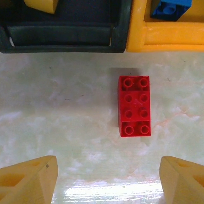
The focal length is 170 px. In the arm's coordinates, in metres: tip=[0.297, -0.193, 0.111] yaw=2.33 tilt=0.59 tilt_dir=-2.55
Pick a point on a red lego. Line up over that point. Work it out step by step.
Red lego: pixel (134, 105)
Going straight down, the gripper lands at: (99, 134)
Error right in the image ≈ 0.035 m
Error up in the image ≈ 0.032 m
Image right, in the arm's axes = (cos(yaw), sin(yaw)) = (cos(2.33), sin(2.33)) = (-0.688, 0.725)
Image up, in the arm's axes = (-sin(yaw), cos(yaw)) = (-0.725, -0.688)
Move = error right × image right + error up × image up = 0.035 × (-0.688, 0.725) + 0.032 × (-0.725, -0.688) = (-0.047, 0.003) m
New position = tip + move = (0.297, -0.193) + (-0.047, 0.003) = (0.250, -0.190) m
Length of the move = √((-0.047)² + 0.003²) = 0.047 m
Lined up already (within 0.02 m)? 0.047 ≥ 0.02, so no
